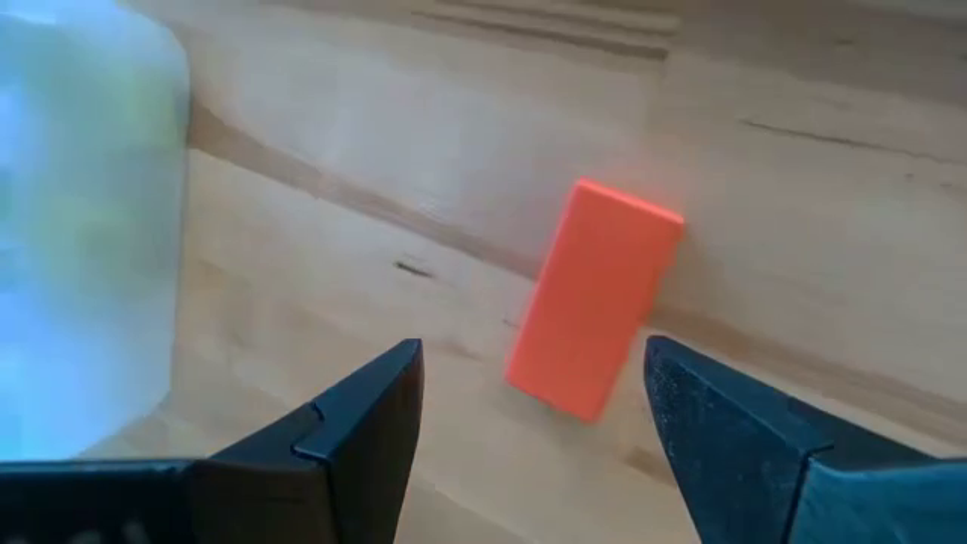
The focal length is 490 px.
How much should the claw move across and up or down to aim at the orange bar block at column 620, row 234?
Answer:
2.2cm to the right / 2.0cm up
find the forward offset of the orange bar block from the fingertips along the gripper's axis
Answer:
2.6cm
